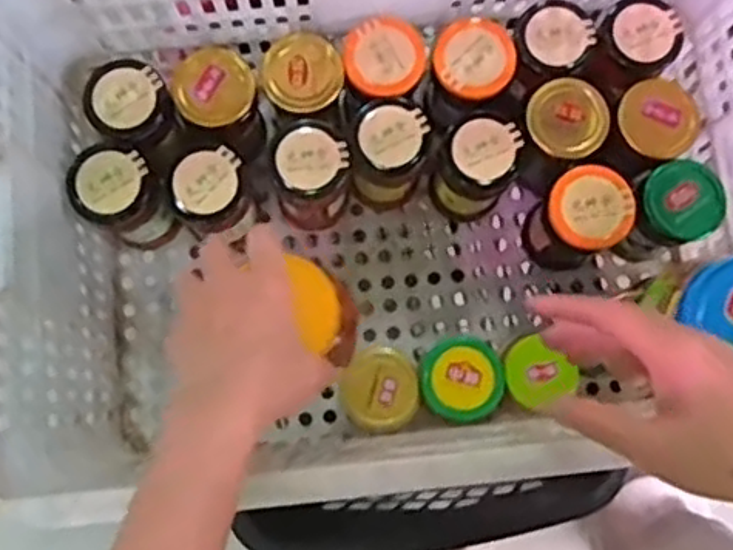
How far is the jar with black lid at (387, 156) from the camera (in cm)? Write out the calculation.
Edge pixels: (391, 99), (391, 209)
Real size ≈ 9.3 cm
Size in the image = 209 - 99 = 110 px
Focal length ≈ 880 px
Depth = focal length × real size / size in the image = 880 × 9.3 / 110 = 74.4 cm
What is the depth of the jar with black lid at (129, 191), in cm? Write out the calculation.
Edge pixels: (92, 145), (153, 250)
Real size ≈ 10.2 cm
Size in the image = √((153 - 92)² + (250 - 145)²) = 121 px
Depth = focal length × real size / size in the image = 880 × 10.2 / 121 = 74.2 cm
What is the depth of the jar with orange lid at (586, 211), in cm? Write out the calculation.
Edge pixels: (526, 217), (637, 217)
Real size ≈ 9.2 cm
Size in the image = 637 - 526 = 111 px
Depth = focal length × real size / size in the image = 880 × 9.2 / 111 = 72.9 cm
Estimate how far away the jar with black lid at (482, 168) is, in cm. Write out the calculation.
Edge pixels: (475, 114), (475, 220)
Real size ≈ 8.9 cm
Size in the image = 220 - 114 = 106 px
Depth = focal length × real size / size in the image = 880 × 8.9 / 106 = 73.9 cm
